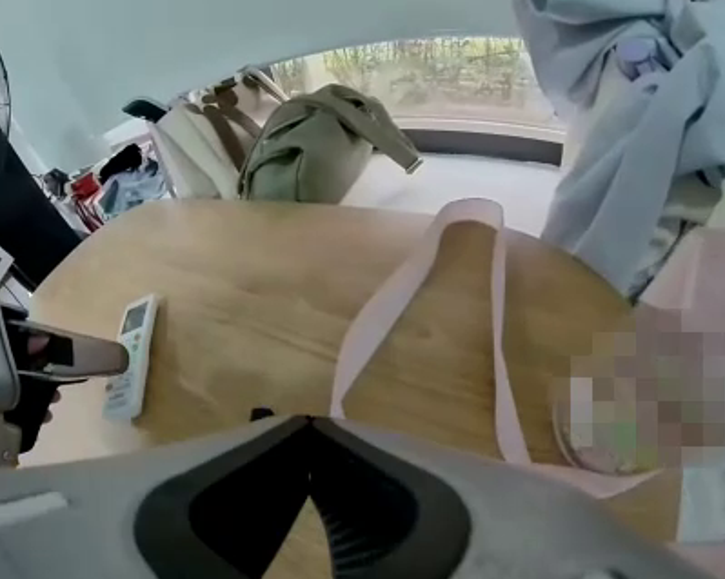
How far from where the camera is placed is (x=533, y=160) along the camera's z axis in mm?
504

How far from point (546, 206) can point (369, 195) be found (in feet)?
0.988

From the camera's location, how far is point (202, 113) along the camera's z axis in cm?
36.0

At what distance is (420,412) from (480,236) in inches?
7.62

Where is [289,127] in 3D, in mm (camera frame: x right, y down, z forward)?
(-93, -222, 330)

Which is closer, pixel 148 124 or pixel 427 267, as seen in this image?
pixel 427 267

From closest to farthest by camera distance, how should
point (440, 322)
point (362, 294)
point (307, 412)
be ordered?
point (307, 412)
point (440, 322)
point (362, 294)

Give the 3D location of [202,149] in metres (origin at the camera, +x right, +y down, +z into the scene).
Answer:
(-0.270, -0.246, 0.389)

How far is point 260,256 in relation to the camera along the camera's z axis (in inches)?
12.25

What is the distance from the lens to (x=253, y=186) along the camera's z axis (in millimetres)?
388

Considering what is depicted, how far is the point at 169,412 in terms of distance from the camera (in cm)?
19.1

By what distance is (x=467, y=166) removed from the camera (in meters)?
0.519

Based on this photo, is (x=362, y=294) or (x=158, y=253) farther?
(x=158, y=253)

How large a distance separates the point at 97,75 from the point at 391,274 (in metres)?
1.168

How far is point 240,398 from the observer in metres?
0.199

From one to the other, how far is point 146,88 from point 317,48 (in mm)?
568

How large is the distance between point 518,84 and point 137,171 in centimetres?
111.6

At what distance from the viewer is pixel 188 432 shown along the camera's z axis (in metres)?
0.180

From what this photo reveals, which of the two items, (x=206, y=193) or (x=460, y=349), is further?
(x=206, y=193)

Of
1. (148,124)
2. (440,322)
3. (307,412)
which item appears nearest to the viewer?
(307,412)

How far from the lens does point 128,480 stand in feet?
0.151

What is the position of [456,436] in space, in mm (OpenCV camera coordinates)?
(65, 97, 169)

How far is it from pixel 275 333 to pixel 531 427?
0.213 m
